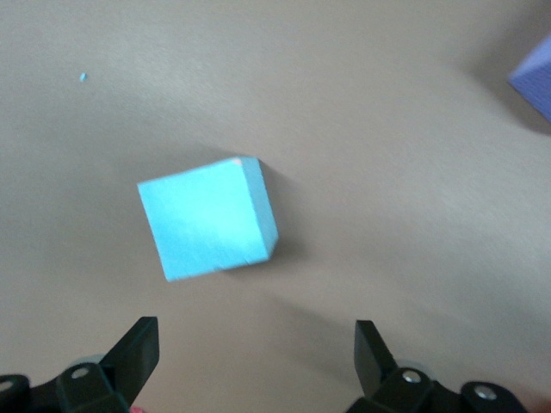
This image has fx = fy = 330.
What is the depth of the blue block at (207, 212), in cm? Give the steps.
Actual size ≈ 5.8 cm
Opposite edges: (196, 169), (223, 269)
Size in pixels = √((223 - 196)² + (269 - 169)²) = 104 px
Distance from the camera = focal length · actual size / size in pixels = 330 · 5.8 / 104 = 18.4 cm
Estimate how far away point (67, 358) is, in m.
0.273
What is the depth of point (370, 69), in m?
0.222
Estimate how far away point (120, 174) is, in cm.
24.7
